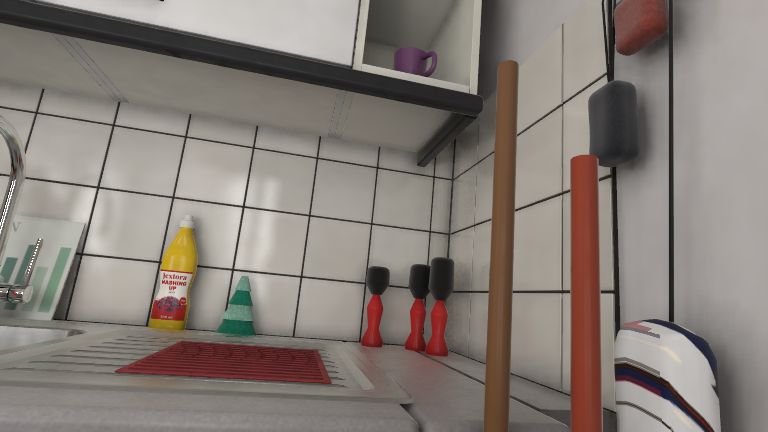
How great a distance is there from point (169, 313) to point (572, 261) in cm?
80.9

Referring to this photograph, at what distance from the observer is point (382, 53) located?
1.111 meters

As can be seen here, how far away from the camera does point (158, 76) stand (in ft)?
2.659

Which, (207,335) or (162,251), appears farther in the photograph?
(162,251)

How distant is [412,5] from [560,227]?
25.77 inches

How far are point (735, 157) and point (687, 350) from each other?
0.623 feet

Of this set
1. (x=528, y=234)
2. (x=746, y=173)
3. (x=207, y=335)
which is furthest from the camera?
(x=207, y=335)

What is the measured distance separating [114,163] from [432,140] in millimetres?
733

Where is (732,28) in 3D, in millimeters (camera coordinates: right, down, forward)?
(348, -187, 402)

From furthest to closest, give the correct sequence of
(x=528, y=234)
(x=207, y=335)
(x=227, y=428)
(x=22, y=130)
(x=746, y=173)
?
(x=22, y=130)
(x=207, y=335)
(x=528, y=234)
(x=746, y=173)
(x=227, y=428)

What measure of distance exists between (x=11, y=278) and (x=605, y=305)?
1.071 m

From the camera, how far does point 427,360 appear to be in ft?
2.514

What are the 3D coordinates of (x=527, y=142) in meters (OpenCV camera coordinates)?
(0.264, -0.135, 0.742)

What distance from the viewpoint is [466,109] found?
74.4 centimetres

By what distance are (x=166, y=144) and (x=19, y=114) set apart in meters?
0.306

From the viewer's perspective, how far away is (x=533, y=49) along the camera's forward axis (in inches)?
30.79

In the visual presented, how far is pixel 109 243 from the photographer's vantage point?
2.906 ft

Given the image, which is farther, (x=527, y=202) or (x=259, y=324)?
(x=259, y=324)

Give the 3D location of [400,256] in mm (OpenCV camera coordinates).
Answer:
(42, 103, 1024)

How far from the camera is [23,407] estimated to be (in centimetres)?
30.7

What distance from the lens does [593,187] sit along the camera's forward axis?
335 millimetres

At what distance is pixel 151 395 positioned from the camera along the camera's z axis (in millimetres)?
365

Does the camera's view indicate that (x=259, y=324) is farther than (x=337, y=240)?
No
